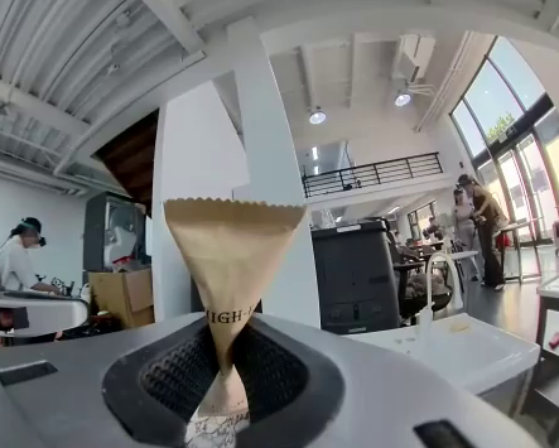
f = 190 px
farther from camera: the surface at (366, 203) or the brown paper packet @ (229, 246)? the surface at (366, 203)
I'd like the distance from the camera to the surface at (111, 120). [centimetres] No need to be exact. around 123 centimetres
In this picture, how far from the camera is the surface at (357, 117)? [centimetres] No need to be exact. around 582 centimetres
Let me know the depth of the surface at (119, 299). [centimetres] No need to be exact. around 88 centimetres
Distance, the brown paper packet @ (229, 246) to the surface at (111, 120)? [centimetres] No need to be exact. around 219 centimetres
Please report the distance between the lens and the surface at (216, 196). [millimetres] around 1972 millimetres
